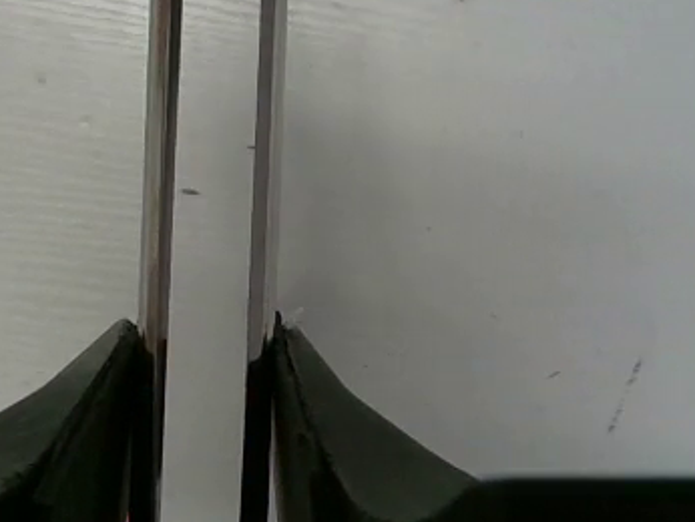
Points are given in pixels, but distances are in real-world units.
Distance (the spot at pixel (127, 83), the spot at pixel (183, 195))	3.5 cm
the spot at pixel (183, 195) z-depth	22.1 cm
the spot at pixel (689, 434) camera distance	25.5 cm
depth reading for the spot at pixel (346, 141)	22.2 cm
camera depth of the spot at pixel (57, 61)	20.8 cm
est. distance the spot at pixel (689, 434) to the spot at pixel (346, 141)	13.9 cm
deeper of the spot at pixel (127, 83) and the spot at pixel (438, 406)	The spot at pixel (438, 406)
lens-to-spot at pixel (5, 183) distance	21.5 cm
